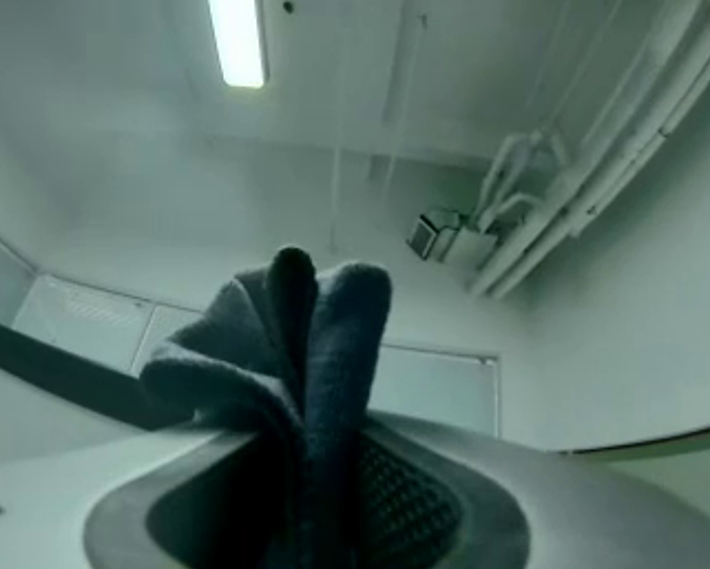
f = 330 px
<question>How far does the surface at (105, 111) lie from the point of view of this shot? Reply in plain English.</question>
<answer>Approximately 2.14 meters.</answer>
<question>How far does the surface at (277, 191) lie from the point of view of this shot? Reply in plain English.</question>
<answer>Approximately 2.50 meters.</answer>
<question>How far does the surface at (520, 52) lie from the point of view of this shot? Reply in plain English.</question>
<answer>Approximately 1.55 meters.</answer>
<question>How far does the surface at (111, 297) lie from the point of view of this shot? Reply in plain English.</question>
<answer>Approximately 2.06 meters.</answer>
<question>How far does the surface at (485, 226) lie from the point of view of this shot? Reply in plain English.</question>
<answer>Approximately 2.05 meters.</answer>
